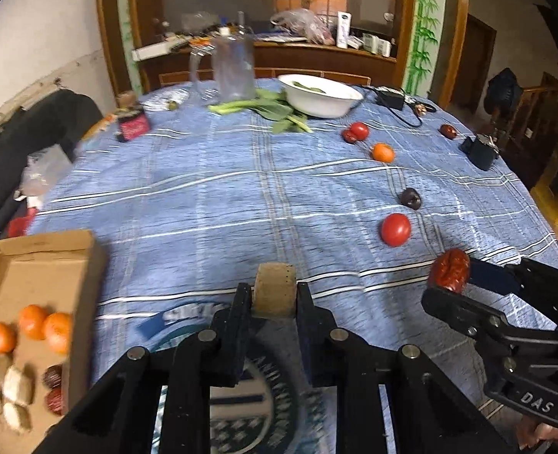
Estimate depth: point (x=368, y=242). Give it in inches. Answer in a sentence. Point (x=368, y=242) is at a depth of 8.3 in.
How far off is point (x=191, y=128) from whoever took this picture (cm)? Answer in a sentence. In camera coordinates, point (x=191, y=128) has a depth of 35.3 cm.
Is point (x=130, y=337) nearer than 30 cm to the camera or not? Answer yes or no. Yes.
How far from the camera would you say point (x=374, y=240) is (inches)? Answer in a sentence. Seen from the camera, point (x=374, y=240) lies at a depth of 8.4 in.
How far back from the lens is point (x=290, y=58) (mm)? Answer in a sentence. Along the camera's viewing axis, point (x=290, y=58) is 754 mm out.
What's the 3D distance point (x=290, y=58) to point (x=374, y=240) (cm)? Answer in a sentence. Between point (x=290, y=58) and point (x=374, y=240), the distance is 86.1 cm.
